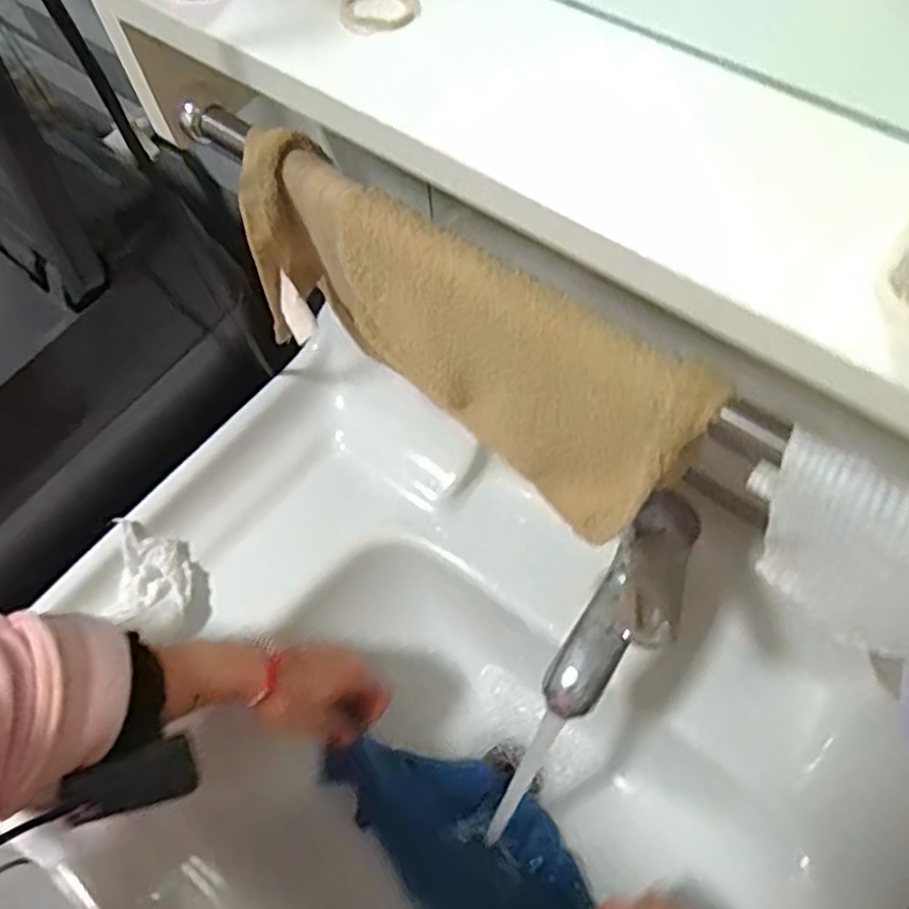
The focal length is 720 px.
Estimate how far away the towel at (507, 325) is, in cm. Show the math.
Opposite edges: (240, 207), (687, 468)
Physical size ≈ 28.8 cm
Size in pixels = √((687 − 240)² + (468 − 207)²) = 518 px
Depth = focal length × physical size ÷ size in pixels = 720 × 28.8 ÷ 518 = 40.0 cm
